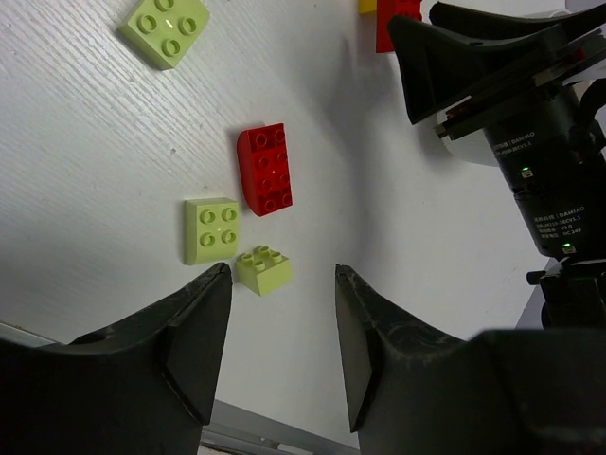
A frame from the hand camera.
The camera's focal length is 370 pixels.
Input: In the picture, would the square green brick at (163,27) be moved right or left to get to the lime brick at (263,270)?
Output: right
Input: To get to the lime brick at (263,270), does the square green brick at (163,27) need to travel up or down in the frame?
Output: down
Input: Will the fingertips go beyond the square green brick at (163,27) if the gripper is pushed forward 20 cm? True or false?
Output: True
